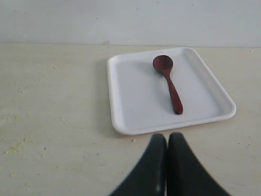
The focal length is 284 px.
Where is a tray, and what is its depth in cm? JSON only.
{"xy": [136, 96], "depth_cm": 50.1}
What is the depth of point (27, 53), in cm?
65.6
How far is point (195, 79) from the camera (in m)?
0.546
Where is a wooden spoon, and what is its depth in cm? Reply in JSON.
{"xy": [169, 81], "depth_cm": 52.8}
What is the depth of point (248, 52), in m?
0.649
